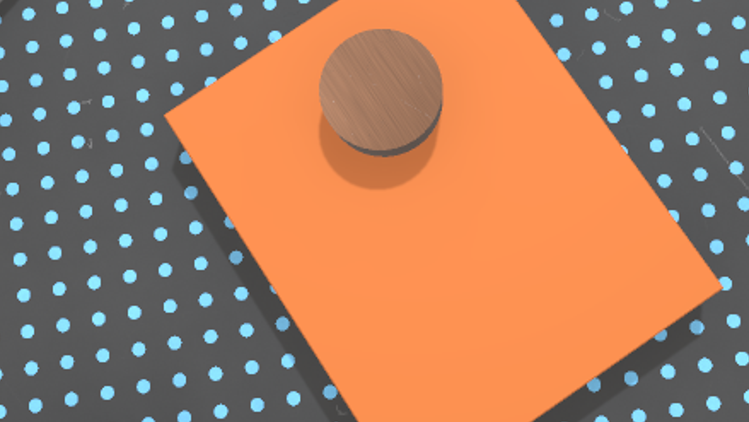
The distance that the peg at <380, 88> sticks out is 1.6 cm.
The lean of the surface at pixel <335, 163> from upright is 90°.
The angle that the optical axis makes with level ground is 84°.
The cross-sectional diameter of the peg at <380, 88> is 3.8 cm.
